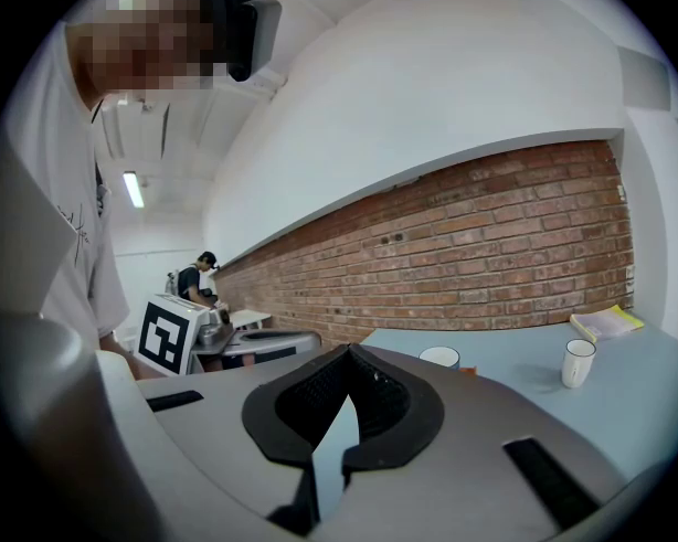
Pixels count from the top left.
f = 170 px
[request] Please report the distance between the lens and pixel (359, 362).
[reply] 3.7in
[request] Out of pixel (243, 295) and pixel (324, 383), which is closer in?
[reply] pixel (324, 383)
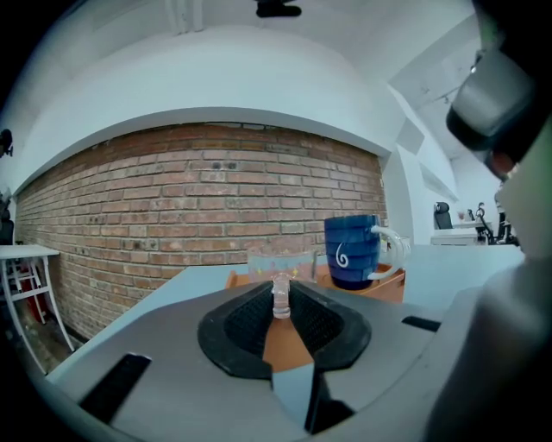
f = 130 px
[request] Please report the distance between the lens and pixel (310, 100).
[reply] 21.3in
[request] Out of pixel (334, 178) and pixel (247, 106), which is closer in?
[reply] pixel (247, 106)
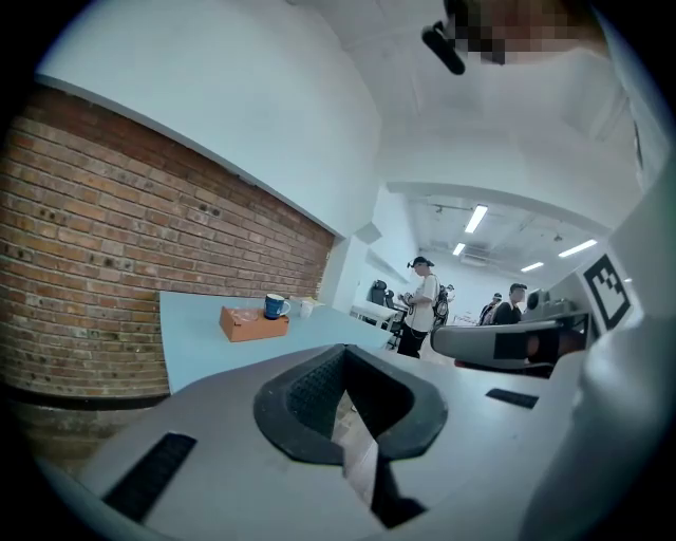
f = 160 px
[request] Please report the distance between the lens and pixel (292, 337).
[reply] 24.9in
[request] Out of pixel (462, 261) and pixel (471, 232), which is closer in?
[reply] pixel (471, 232)
